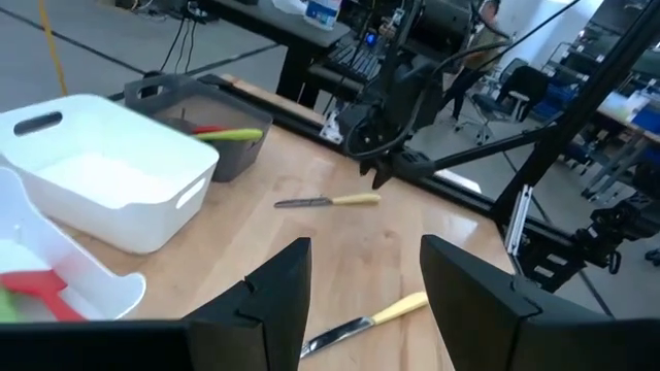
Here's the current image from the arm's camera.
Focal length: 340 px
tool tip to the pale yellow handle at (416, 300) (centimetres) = 36.0
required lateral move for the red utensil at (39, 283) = left
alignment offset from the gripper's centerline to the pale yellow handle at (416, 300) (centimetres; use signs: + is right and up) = (9.7, -22.8)
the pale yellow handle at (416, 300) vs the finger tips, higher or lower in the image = lower
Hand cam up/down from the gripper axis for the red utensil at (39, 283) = down
